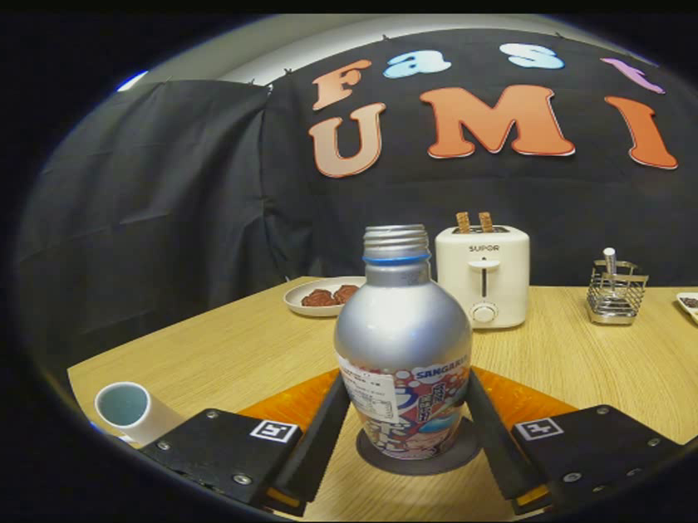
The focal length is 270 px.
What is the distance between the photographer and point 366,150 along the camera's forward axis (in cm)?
70.8

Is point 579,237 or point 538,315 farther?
point 579,237

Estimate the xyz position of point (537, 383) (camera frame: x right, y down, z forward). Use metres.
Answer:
(0.182, 0.140, 0.196)

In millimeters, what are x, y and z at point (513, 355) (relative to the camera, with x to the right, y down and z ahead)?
(185, 124, 251)

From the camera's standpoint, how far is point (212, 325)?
52.2 centimetres

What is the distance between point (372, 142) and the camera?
68.8 cm

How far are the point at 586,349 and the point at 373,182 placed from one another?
66.6 centimetres

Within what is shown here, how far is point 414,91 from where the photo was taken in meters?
0.575

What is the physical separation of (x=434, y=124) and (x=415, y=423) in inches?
27.55

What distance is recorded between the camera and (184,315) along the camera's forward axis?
2.401ft

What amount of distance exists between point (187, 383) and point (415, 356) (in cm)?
36.7

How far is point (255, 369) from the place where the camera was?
13.04 inches

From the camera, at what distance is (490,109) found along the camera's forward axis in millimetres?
482

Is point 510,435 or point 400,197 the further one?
point 400,197

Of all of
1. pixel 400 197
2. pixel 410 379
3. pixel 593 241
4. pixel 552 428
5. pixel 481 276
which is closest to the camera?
pixel 552 428

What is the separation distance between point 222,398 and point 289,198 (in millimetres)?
762

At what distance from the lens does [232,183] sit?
0.852 m

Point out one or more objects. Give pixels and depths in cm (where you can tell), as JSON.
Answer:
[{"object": "tabletop", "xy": [633, 368]}, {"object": "white toaster", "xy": [484, 275], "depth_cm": 30.4}, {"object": "wire holder", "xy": [616, 294]}, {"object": "silver aluminium bottle", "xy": [403, 334], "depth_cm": 9.6}, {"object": "orange mat", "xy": [286, 408], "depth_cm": 10.2}, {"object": "white plate", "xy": [305, 300], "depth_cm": 55.9}]
